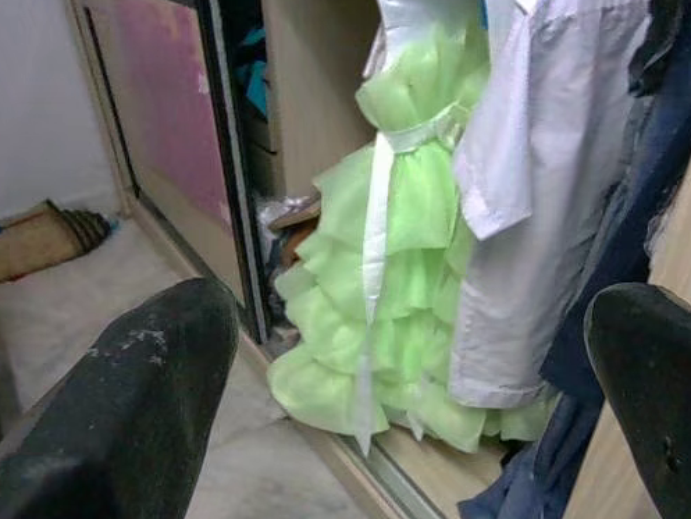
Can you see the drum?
no
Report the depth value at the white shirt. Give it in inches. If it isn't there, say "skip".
21.0 in
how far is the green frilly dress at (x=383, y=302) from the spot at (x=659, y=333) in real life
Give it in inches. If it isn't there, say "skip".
25.5 in
